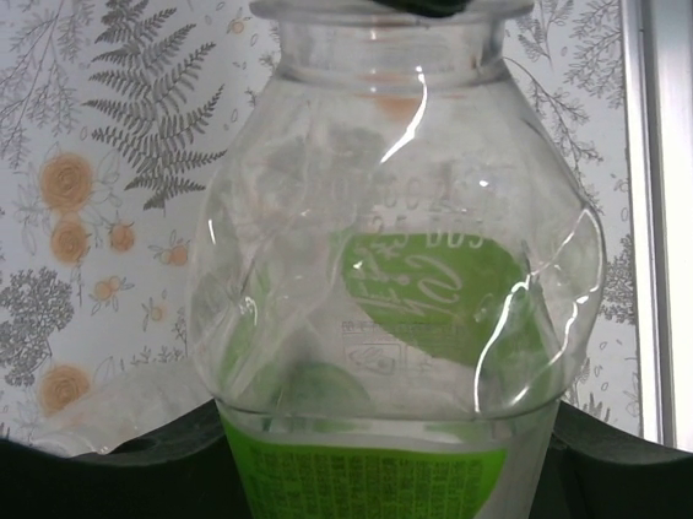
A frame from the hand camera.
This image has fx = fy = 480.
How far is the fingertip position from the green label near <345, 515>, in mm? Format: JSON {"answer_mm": 83}
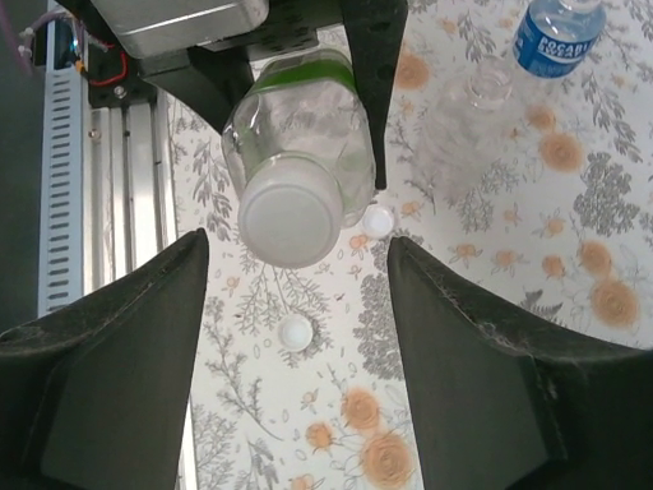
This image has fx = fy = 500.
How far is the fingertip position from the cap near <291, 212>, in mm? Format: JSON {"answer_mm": 11}
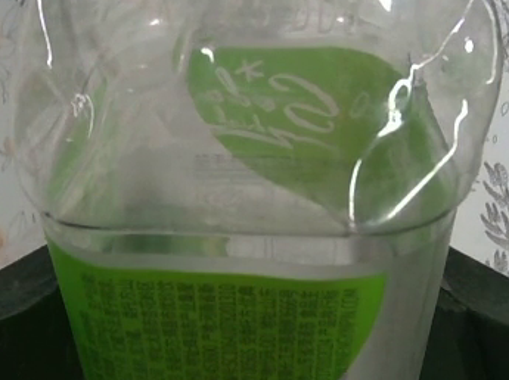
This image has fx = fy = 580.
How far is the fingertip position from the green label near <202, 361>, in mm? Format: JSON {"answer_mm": 83}
